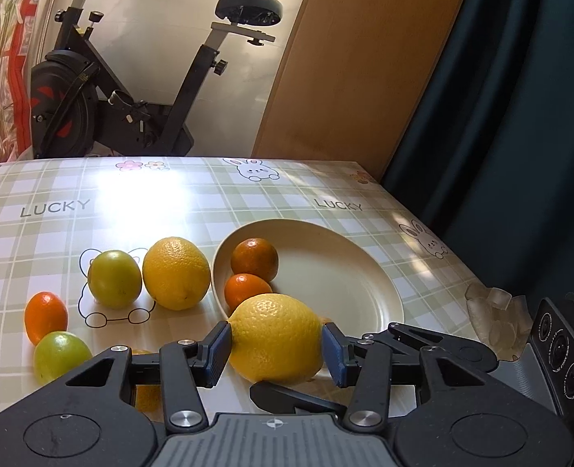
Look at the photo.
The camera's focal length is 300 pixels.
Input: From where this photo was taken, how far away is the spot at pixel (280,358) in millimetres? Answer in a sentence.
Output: The depth of the spot at pixel (280,358) is 132 millimeters.
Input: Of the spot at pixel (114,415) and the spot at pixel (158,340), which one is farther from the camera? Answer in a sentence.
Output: Of the spot at pixel (158,340) and the spot at pixel (114,415), the more distant from the viewpoint is the spot at pixel (158,340).
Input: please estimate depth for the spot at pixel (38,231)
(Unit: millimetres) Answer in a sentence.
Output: Relative to the camera, the spot at pixel (38,231) sits at a depth of 244 millimeters.
